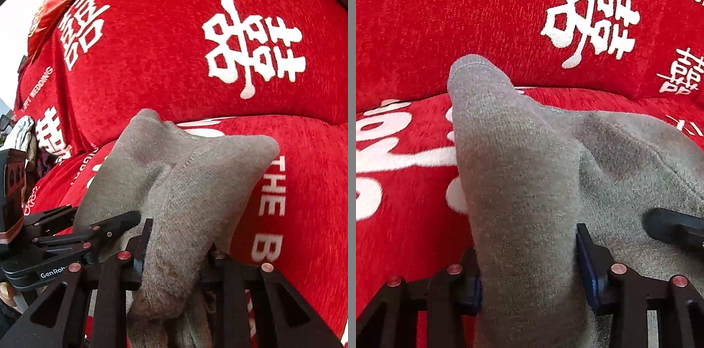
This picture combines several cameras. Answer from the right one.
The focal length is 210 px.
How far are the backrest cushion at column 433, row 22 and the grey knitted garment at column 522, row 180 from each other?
Looks like 10.0 inches.
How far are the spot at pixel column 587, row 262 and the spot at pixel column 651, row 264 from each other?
Looks like 2.3 inches.
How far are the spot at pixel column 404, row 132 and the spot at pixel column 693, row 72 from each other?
Looks like 26.0 inches.
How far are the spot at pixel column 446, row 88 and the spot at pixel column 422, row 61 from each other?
Looks like 2.6 inches.
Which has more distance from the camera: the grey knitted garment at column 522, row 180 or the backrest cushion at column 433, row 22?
The backrest cushion sits farther back.
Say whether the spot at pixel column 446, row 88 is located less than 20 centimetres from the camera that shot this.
No.
